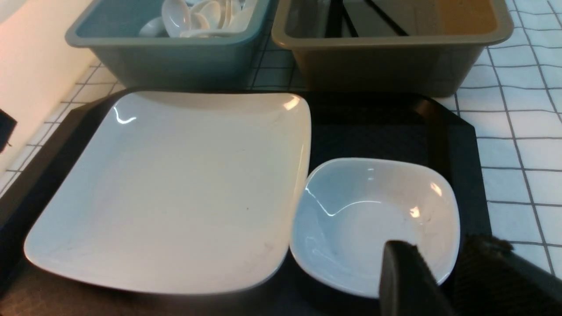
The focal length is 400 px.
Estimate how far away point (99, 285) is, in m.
0.342
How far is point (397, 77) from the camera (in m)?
0.425
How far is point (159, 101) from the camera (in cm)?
47.3
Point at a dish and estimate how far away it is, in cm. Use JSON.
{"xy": [364, 219], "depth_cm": 35.1}
